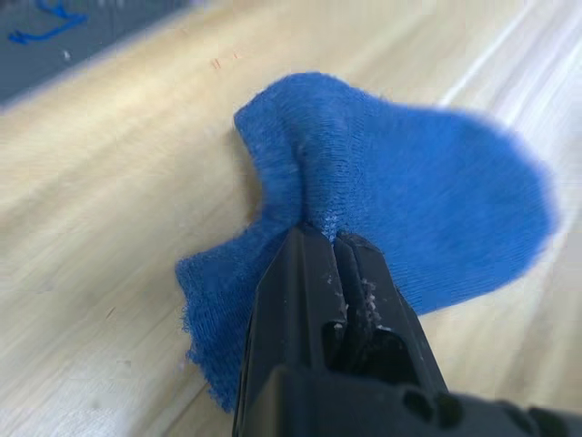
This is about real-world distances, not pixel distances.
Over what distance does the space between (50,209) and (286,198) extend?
0.097 meters

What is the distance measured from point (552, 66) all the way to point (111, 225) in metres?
0.295

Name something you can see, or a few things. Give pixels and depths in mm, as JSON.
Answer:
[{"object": "fabric", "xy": [427, 201], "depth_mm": 124}]

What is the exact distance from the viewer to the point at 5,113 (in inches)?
5.87

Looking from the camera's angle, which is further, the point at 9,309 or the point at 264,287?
the point at 9,309

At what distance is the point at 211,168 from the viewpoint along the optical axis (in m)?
0.157

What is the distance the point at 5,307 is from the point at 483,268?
16.4 centimetres

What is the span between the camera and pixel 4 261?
0.126 m

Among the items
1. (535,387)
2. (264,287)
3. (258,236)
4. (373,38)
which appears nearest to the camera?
(264,287)

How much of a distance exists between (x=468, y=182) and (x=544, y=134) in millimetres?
129

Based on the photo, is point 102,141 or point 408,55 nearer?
point 102,141

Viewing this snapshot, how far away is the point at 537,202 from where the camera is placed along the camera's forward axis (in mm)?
142

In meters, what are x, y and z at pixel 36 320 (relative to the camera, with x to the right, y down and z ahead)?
(-0.087, 0.034, 0.120)

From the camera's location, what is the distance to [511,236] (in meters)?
0.130

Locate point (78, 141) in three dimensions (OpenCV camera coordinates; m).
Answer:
(-0.090, -0.033, 0.150)

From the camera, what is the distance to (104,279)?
12.9 centimetres

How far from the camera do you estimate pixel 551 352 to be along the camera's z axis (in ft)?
0.510

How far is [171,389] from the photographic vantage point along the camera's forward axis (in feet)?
0.388
